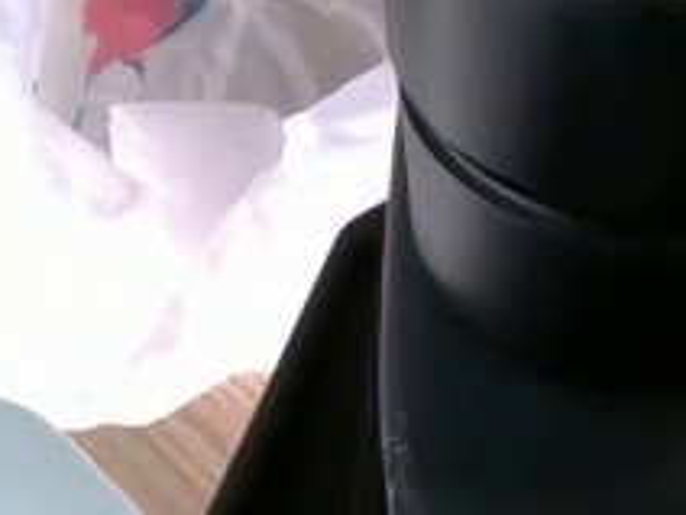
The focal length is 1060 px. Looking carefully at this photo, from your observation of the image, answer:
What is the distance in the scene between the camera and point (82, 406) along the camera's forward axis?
264mm

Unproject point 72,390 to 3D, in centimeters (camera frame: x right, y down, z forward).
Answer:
(-6.4, 3.2, 26.7)

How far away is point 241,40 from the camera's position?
34.6 centimetres

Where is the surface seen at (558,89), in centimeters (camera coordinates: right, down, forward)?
(1.2, -0.9, 5.8)

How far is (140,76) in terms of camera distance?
37.1cm

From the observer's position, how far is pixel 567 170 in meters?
0.06

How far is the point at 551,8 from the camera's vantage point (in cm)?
5.4

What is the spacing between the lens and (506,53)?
0.06m

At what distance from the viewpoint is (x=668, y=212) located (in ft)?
0.20

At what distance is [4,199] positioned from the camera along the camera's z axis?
1.015 ft

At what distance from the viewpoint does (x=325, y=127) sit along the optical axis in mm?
221
